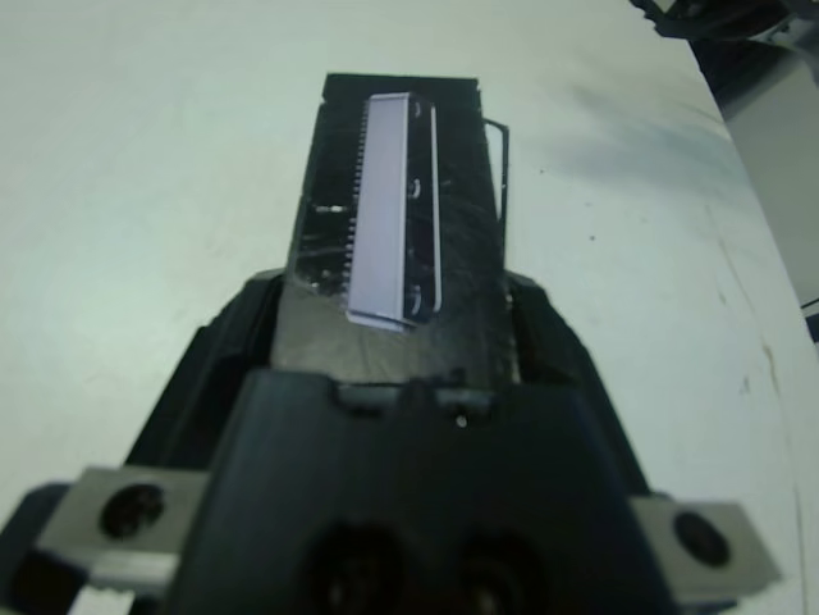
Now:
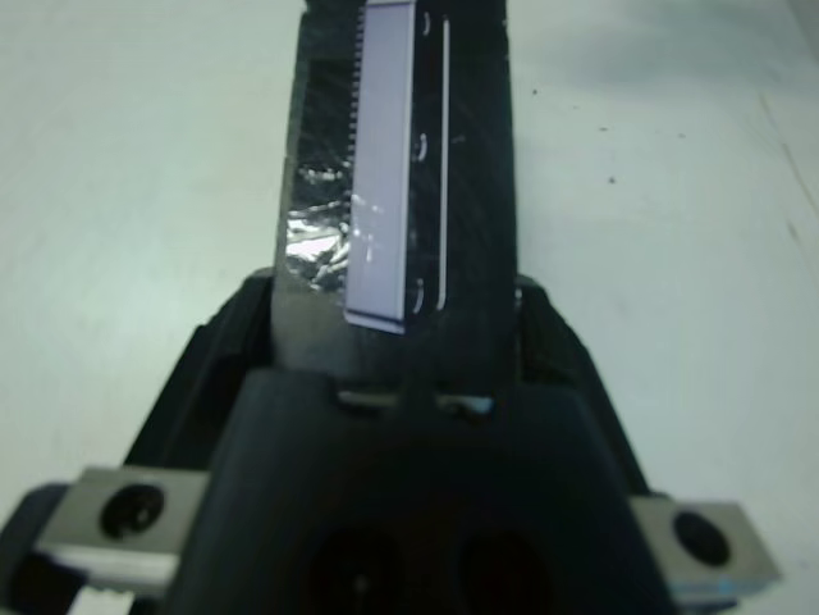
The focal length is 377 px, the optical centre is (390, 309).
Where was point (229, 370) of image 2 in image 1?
on the gripper
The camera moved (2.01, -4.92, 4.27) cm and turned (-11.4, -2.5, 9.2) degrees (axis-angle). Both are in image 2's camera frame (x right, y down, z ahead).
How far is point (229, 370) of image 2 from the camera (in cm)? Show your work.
Match in image 1: it moves with the camera, so can't triangulate
Depth ≈ 7.7 cm
